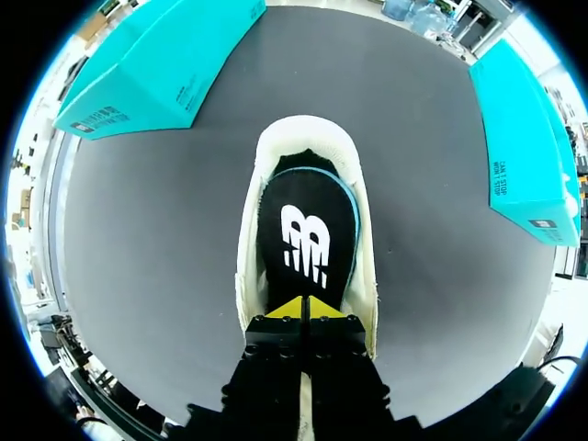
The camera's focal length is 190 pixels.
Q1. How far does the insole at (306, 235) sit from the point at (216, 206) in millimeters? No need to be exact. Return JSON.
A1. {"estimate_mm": 126}

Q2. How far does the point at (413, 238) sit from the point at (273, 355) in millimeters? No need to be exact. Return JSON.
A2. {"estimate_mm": 182}

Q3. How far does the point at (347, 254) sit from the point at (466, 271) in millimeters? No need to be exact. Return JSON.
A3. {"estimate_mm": 211}

